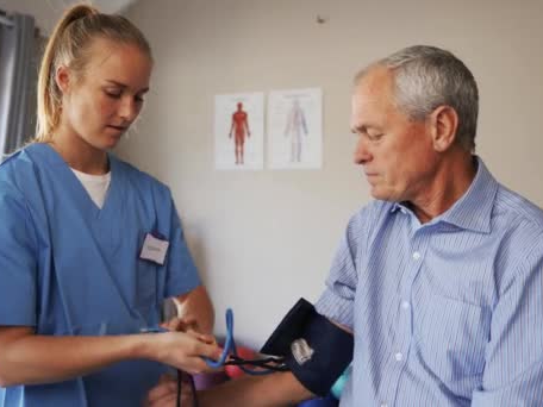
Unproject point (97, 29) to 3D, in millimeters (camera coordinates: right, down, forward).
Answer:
(-382, -383, 1298)

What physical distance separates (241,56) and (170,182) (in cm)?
89

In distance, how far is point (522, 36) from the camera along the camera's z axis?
111 inches

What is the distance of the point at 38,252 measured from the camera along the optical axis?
121 centimetres

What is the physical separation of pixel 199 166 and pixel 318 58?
966 mm

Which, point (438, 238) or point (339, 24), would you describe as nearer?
point (438, 238)

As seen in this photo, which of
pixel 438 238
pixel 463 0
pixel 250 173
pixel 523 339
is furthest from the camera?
pixel 250 173

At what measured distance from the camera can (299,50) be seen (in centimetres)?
329

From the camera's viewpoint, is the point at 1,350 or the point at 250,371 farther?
the point at 250,371

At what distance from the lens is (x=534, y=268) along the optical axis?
1.03 m

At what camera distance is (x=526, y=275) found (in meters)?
1.03

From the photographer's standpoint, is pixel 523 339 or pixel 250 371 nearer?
pixel 523 339

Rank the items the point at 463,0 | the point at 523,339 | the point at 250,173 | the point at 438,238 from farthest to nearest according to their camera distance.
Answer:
the point at 250,173 → the point at 463,0 → the point at 438,238 → the point at 523,339

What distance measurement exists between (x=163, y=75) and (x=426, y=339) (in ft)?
9.54

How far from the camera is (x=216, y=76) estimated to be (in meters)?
3.53

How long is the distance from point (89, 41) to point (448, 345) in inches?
38.5

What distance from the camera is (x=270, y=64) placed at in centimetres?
337

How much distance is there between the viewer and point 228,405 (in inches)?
56.1

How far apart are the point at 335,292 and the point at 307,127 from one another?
1.99 metres

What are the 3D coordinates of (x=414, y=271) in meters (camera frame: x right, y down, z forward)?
(0.30, 0.14, 1.22)

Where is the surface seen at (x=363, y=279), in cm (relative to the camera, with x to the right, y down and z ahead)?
(21, 17, 130)

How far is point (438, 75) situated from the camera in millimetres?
1160

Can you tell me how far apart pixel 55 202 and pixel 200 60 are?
2.46 m
